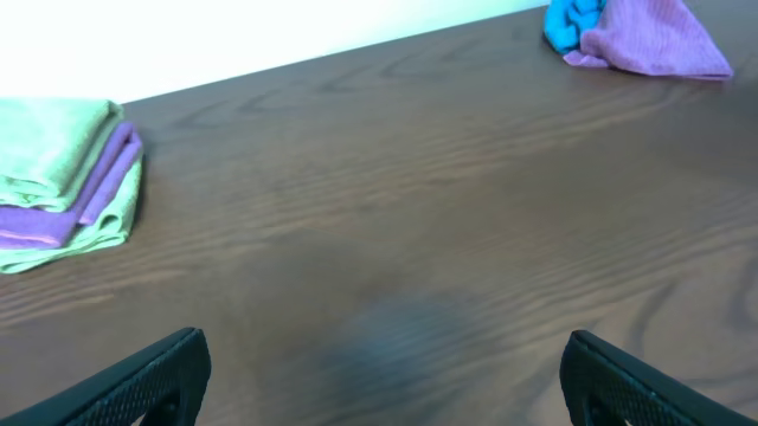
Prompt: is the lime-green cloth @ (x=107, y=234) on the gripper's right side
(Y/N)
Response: N.

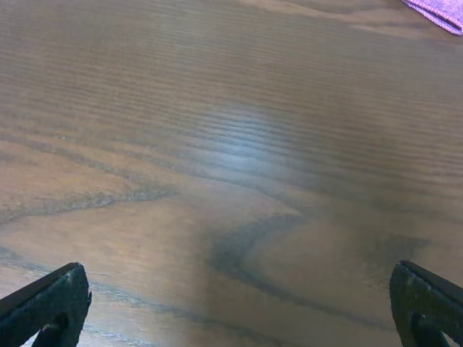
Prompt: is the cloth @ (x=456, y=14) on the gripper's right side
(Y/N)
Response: Y.

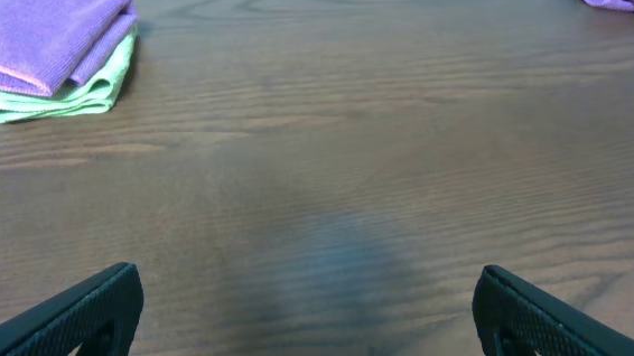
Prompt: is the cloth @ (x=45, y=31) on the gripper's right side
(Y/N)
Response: N.

